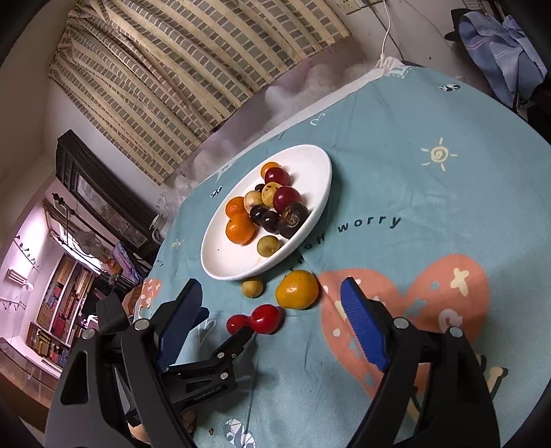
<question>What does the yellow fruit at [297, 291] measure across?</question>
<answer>4.1cm</answer>
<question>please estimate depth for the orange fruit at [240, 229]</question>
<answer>30.4cm</answer>
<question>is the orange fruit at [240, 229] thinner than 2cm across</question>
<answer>nope</answer>
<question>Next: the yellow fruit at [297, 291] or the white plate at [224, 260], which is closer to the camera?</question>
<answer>the yellow fruit</answer>
